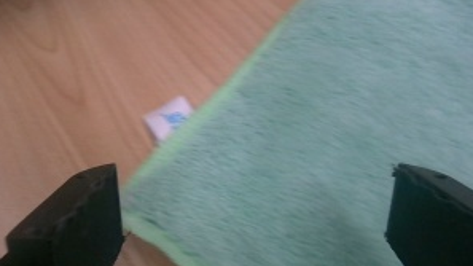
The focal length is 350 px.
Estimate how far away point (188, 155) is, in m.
0.144
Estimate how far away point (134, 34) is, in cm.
17.6
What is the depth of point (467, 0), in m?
0.166
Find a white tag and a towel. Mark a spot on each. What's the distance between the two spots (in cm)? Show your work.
White tag: at (169, 117), depth ≈ 15.3 cm
Towel: at (403, 72), depth ≈ 15.2 cm
Difference in the image plane ≈ 10.5 cm
Depth difference = 15.3 - 15.2 = 0.1 cm
Total distance = √(difference in the image plane² + depth difference²) = √(10.5² + 0.1²) = 10.5 cm
